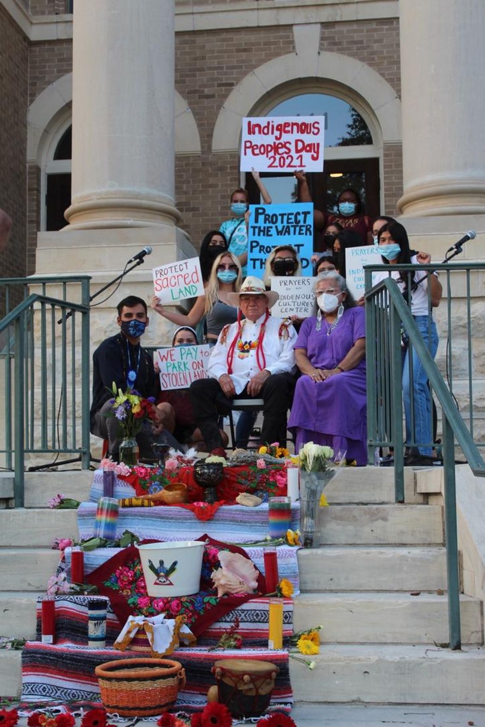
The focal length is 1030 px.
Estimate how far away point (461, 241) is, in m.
7.90
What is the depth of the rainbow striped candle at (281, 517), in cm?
612.1
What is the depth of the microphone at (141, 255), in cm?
920.3
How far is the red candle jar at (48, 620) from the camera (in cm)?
540.2
